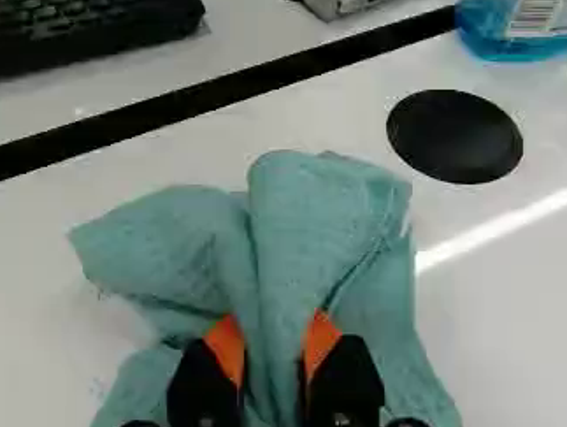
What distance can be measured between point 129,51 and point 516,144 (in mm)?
295

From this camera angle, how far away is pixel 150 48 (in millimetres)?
342

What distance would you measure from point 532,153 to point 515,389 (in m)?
0.16

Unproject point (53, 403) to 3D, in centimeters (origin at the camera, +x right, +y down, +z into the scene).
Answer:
(-10.9, 9.0, 18.8)

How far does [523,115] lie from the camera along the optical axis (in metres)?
0.31

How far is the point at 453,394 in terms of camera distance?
19.5 centimetres

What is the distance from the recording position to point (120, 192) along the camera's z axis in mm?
264

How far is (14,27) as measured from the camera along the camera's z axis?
0.30m

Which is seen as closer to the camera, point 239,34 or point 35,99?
point 35,99

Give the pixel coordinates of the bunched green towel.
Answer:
(302, 229)

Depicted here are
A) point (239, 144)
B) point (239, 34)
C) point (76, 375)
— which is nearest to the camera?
point (76, 375)

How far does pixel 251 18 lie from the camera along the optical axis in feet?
1.21

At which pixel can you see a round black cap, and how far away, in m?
[455,136], 0.294 m

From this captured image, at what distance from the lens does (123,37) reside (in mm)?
327

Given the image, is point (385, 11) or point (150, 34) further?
point (385, 11)

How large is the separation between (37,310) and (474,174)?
27.1cm

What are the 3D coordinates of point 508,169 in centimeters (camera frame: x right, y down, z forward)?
(14.5, -2.8, 27.8)

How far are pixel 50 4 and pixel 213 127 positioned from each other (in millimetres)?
164

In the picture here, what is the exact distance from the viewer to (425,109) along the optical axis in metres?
0.31
